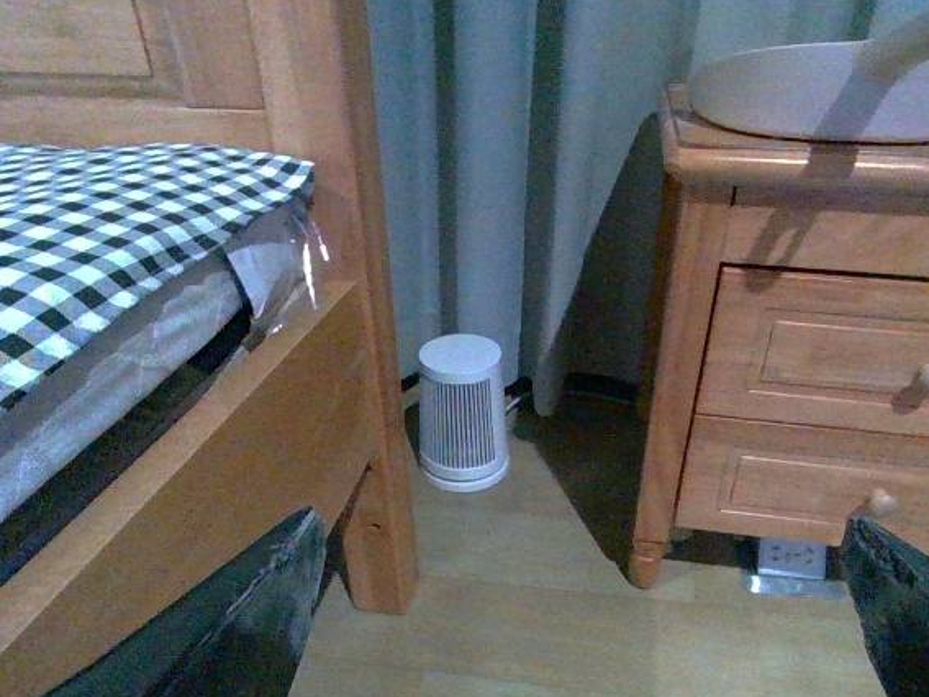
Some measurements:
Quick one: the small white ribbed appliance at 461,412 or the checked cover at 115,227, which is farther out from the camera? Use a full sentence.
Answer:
Seen from the camera, of the checked cover at 115,227 and the small white ribbed appliance at 461,412 the further one is the small white ribbed appliance.
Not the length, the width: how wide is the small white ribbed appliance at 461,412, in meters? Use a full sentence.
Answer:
The breadth of the small white ribbed appliance at 461,412 is about 0.115 m.
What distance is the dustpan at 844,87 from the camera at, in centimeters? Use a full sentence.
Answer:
Seen from the camera, the dustpan at 844,87 lies at a depth of 46.0 cm.
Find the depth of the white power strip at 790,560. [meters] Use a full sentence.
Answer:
The white power strip at 790,560 lies at roughly 0.761 m from the camera.
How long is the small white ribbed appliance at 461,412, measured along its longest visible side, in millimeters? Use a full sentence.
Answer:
The span of the small white ribbed appliance at 461,412 along its longest direction is 223 mm.
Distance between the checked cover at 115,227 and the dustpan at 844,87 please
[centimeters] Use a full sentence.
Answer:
The checked cover at 115,227 and the dustpan at 844,87 sit about 46.8 cm from each other.
